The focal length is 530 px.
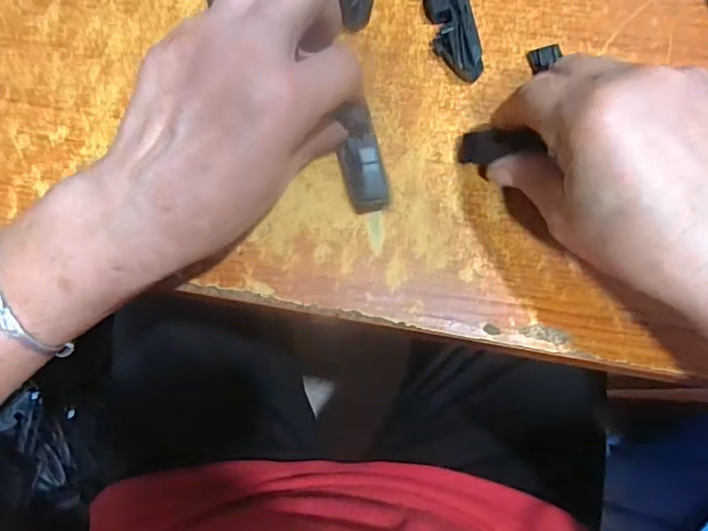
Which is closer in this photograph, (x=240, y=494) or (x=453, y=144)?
(x=453, y=144)

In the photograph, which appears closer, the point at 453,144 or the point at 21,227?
the point at 21,227

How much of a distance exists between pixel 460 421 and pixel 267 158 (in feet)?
1.052

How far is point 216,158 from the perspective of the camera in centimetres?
20.5

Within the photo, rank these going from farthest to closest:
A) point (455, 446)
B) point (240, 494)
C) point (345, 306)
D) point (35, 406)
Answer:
point (35, 406)
point (455, 446)
point (240, 494)
point (345, 306)

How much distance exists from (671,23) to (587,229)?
0.194 m

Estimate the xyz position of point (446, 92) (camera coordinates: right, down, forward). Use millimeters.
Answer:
(51, -98, 311)

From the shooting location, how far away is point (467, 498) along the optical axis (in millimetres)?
406

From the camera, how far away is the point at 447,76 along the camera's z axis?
313 millimetres

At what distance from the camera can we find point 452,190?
295mm

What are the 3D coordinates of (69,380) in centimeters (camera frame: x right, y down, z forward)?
(-33.6, 13.5, 58.2)

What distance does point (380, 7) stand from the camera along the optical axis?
1.053 feet

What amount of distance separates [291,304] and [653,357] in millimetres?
186

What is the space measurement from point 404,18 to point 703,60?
173 mm

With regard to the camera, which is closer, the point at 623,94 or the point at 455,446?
the point at 623,94

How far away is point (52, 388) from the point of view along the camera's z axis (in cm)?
57.7

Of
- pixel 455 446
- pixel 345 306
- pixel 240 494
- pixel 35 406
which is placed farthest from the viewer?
pixel 35 406

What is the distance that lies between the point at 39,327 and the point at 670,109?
25.6 cm

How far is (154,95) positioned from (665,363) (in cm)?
27.6

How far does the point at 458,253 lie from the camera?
0.287 metres

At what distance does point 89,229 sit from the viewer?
0.200m

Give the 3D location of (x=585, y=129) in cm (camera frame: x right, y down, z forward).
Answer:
(8.6, -5.1, 21.0)

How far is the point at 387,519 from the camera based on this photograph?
335 millimetres
